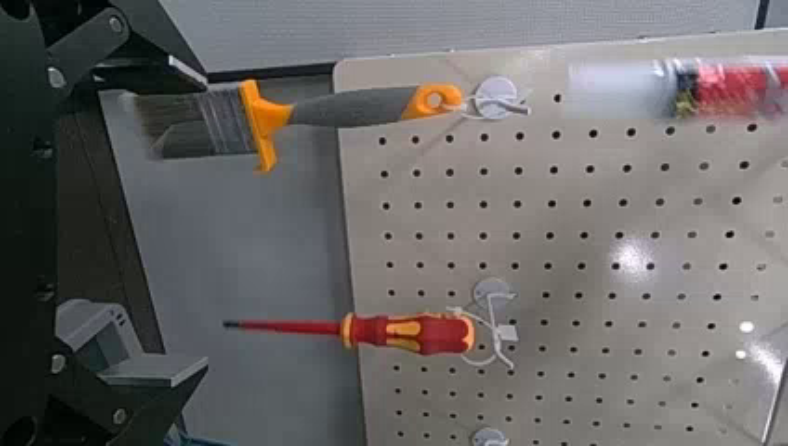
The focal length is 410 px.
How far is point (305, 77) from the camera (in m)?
0.37
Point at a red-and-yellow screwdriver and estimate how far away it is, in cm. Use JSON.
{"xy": [428, 333], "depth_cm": 30.0}
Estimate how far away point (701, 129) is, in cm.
31.3
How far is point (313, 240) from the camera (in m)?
0.42
